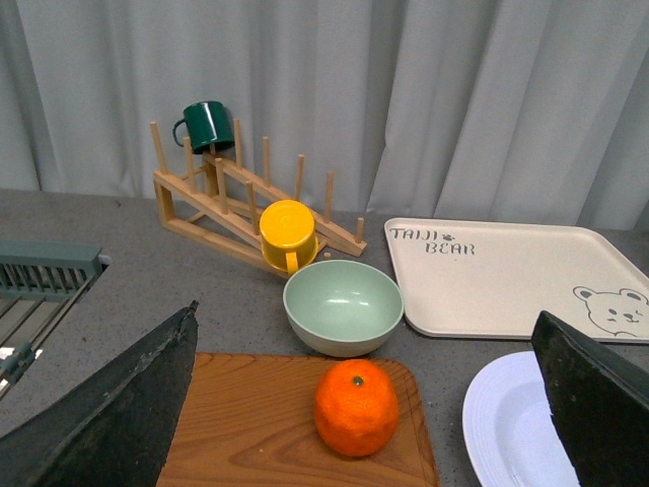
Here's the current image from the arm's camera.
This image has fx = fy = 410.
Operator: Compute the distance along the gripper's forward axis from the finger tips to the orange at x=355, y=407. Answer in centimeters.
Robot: 13.6
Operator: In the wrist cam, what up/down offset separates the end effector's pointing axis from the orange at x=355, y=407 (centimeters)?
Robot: down: 20.2
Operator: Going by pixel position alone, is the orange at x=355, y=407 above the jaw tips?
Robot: no
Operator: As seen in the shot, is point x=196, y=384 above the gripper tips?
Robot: no
